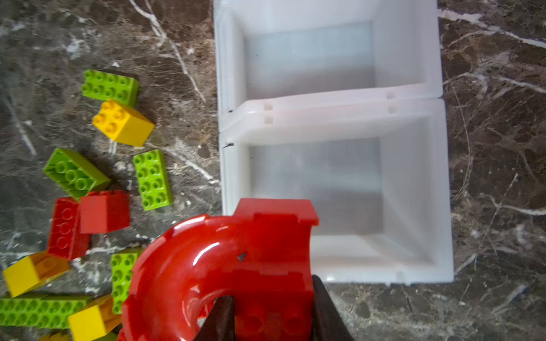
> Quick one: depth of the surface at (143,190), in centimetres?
22.2 centimetres.
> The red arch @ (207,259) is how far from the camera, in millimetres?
77 millimetres.
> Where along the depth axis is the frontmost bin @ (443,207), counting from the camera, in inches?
5.3 inches.
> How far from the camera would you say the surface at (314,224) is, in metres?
0.075 metres.
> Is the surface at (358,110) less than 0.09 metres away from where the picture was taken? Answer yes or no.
No.
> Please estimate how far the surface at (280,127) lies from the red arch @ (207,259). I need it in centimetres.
10.5 centimetres.
